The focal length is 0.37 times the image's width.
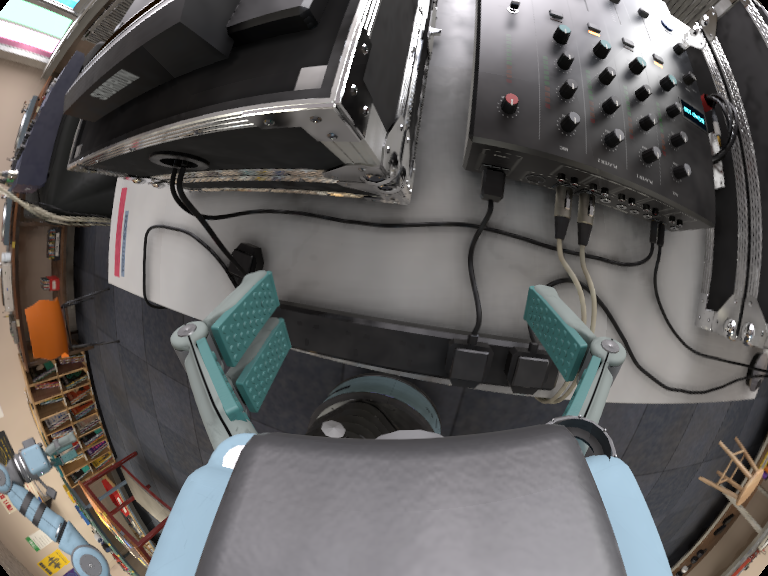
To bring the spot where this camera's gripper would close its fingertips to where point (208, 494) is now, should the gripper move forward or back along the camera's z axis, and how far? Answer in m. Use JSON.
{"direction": "back", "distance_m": 0.101}

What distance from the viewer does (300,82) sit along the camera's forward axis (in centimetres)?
10.4

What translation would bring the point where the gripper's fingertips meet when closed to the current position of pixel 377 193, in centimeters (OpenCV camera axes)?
(-1.6, -10.5, 14.6)

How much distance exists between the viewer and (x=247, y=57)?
0.366 feet

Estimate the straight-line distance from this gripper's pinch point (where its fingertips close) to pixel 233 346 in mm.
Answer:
76

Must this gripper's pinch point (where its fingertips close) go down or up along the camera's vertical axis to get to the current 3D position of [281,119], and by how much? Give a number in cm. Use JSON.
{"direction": "up", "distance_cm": 8.8}

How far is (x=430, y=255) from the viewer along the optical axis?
325 mm

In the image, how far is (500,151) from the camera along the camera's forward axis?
22.0cm

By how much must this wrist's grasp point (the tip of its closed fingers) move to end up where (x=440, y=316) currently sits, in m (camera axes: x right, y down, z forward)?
(0.057, 0.024, 0.198)

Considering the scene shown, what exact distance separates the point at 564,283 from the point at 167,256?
0.626 meters

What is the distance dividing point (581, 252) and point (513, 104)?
17.0cm

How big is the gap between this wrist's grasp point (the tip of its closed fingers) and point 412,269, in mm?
203

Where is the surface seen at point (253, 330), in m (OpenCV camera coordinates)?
(-0.053, 0.017, 0.107)

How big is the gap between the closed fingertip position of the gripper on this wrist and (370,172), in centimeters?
11.4

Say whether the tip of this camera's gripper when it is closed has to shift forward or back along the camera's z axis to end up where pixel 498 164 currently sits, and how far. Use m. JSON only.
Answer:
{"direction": "forward", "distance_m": 0.121}

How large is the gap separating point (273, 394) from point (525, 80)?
1.440 metres

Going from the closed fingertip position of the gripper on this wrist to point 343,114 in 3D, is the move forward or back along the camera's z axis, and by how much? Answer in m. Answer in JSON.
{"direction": "back", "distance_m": 0.025}

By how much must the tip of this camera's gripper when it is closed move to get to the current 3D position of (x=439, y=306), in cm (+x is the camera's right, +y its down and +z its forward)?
(5.6, 1.3, 19.7)

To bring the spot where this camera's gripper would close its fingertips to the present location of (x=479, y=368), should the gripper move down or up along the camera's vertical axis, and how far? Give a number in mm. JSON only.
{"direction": "down", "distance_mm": 73}

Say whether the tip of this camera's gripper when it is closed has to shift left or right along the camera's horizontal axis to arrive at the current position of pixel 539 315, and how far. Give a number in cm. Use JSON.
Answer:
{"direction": "right", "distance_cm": 6.0}
